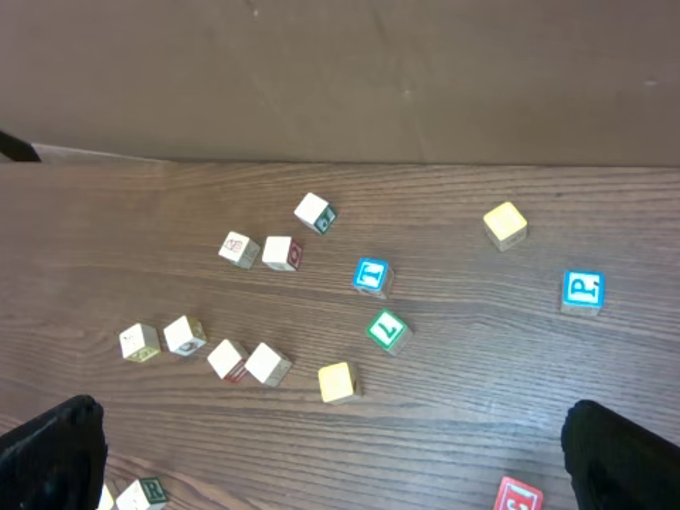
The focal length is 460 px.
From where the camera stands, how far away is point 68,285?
0.642m

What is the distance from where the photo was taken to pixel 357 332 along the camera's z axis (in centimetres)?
46.8

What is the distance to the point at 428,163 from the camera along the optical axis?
518 millimetres

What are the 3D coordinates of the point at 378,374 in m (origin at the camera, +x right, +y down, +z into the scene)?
(0.038, 0.116, 0.444)

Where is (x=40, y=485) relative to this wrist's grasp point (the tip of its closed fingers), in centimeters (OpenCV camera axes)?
(-4.9, 0.3, -2.1)

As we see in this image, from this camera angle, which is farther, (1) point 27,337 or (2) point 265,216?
(1) point 27,337

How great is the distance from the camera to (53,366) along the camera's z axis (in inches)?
23.24

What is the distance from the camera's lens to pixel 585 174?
0.450 metres

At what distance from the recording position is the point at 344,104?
45.4 cm

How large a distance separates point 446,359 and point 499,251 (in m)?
0.118

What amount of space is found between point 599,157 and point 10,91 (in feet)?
2.551

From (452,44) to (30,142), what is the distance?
32.78 inches

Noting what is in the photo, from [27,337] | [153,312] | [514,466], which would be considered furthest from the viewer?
[27,337]

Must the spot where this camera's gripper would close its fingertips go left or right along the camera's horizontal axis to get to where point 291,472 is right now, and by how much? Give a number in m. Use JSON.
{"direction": "left", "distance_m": 0.047}

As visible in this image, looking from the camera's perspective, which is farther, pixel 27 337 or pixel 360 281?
pixel 27 337

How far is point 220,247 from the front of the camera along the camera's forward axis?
0.575m

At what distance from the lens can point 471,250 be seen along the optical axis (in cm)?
46.2

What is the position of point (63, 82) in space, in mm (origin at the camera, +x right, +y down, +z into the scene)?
(-353, -220, 584)

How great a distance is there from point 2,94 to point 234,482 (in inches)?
25.95

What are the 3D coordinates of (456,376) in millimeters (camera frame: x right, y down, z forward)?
(107, 111, 419)

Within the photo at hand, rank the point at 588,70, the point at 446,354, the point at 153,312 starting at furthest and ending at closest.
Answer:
1. the point at 153,312
2. the point at 446,354
3. the point at 588,70

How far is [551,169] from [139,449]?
1.736 ft

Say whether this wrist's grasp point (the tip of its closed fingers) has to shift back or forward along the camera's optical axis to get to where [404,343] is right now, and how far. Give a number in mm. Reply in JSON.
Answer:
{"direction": "forward", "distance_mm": 349}

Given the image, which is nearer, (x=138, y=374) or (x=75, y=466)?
(x=75, y=466)

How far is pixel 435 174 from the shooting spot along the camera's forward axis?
0.509 meters

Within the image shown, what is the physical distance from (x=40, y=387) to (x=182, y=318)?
23.8cm

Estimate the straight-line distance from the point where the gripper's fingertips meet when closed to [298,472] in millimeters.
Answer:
382
